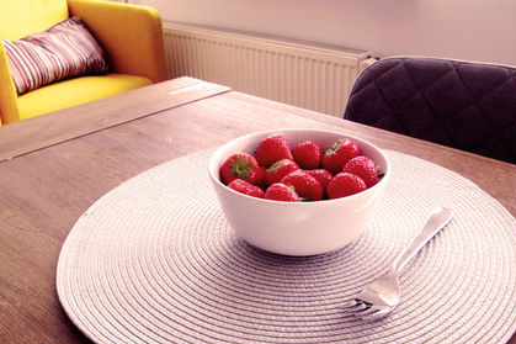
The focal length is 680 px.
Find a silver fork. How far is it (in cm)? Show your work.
Pixel: (388, 281)
Edges: (361, 317), (447, 208)
Apparent span = √((447 - 361)² + (317 - 208)²) = 139 px
Real span ≈ 10.1 cm
Depth = focal length · real span / apparent span = 680 · 10.1 / 139 = 49.4 cm
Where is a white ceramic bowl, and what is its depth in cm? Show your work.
Pixel: (298, 215)
Edges: (218, 199), (374, 206)
Apparent span = √((374 - 218)² + (206 - 199)²) = 156 px
Real span ≈ 11.9 cm
Depth = focal length · real span / apparent span = 680 · 11.9 / 156 = 51.9 cm
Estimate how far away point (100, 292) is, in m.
0.51
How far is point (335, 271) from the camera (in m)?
0.53
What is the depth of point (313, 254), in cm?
53.2
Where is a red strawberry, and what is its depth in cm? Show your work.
Pixel: (304, 185)
Edges: (287, 174), (322, 196)
Apparent span = √((322 - 287)² + (196 - 174)²) = 41 px
Real span ≈ 3.2 cm
Depth = focal length · real span / apparent span = 680 · 3.2 / 41 = 53.1 cm
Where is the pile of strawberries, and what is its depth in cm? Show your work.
Pixel: (299, 170)
Edges: (221, 172), (377, 169)
Apparent span = √((377 - 221)² + (172 - 169)²) = 156 px
Real span ≈ 12.8 cm
Depth = focal length · real span / apparent span = 680 · 12.8 / 156 = 55.8 cm
